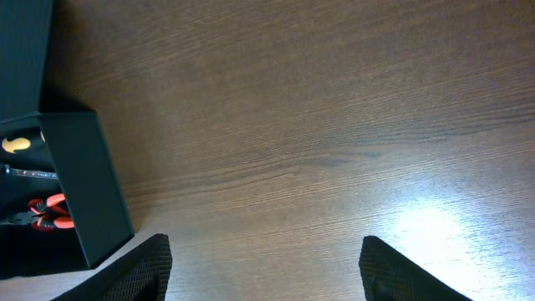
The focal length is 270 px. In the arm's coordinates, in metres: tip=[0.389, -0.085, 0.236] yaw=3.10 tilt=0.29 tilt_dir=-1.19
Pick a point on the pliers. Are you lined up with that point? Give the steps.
Pliers: at (47, 216)
Going straight down, the gripper lands at: (290, 145)
Offset right in the image ~ -0.330 m
Offset up in the image ~ -0.106 m
Image right, in the arm's axes = (cos(yaw), sin(yaw)) = (cos(3.10), sin(3.10)) = (-0.999, 0.042)
Image up, in the arm's axes = (-sin(yaw), cos(yaw)) = (-0.042, -0.999)
Move = offset right * image right + offset up * image up = -0.330 * (-0.999, 0.042) + (-0.106) * (-0.042, -0.999) = (0.334, 0.092) m
New position = tip + move = (0.389, -0.085) + (0.334, 0.092) = (0.723, 0.007) m
Distance to move = sqrt(0.334**2 + 0.092**2) = 0.346 m
Lined up (within 0.02 m)? 0.346 >= 0.02, so no
